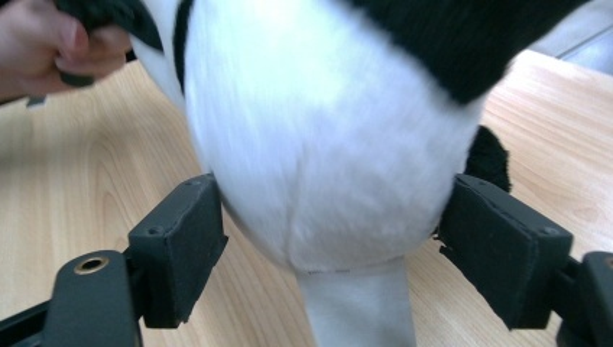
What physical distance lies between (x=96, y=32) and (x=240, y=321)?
0.216m

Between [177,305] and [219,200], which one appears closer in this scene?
[177,305]

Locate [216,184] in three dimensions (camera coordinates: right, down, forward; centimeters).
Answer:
(-2.7, 0.3, 9.6)

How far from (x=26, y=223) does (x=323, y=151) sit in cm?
29.7

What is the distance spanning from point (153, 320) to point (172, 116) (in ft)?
1.040

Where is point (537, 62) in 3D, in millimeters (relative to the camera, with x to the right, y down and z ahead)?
(259, -124, 349)

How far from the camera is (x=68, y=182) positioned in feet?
0.954

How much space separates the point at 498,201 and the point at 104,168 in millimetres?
327

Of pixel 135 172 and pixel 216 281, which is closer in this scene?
pixel 216 281

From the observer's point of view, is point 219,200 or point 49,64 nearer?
point 219,200

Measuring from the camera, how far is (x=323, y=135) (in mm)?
87

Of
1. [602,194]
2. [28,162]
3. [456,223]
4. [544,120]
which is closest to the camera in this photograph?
[456,223]

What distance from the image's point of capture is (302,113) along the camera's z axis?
0.287ft

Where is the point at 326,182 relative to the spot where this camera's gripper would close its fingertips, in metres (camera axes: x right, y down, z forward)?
(-0.003, -0.004, -0.021)

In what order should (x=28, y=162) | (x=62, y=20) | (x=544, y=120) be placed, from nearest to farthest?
(x=62, y=20) → (x=544, y=120) → (x=28, y=162)

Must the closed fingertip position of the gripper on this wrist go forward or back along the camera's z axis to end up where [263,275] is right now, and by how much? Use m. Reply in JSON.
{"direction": "forward", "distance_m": 0.094}

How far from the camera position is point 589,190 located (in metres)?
0.226

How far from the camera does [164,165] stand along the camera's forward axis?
0.292 m

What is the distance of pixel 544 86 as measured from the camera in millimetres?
317

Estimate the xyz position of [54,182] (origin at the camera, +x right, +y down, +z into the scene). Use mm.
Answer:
(-236, 9, 293)

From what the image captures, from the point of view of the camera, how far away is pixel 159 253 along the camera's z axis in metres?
0.065

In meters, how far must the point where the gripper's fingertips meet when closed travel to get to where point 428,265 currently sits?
0.123

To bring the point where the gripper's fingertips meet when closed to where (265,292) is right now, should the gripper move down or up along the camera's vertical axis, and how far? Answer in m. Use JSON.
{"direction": "down", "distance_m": 0.069}

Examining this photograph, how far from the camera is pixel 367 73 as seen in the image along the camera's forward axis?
84 millimetres

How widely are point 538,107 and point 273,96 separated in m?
0.311

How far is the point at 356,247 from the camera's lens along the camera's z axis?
0.105 m

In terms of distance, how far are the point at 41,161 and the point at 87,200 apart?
0.321ft
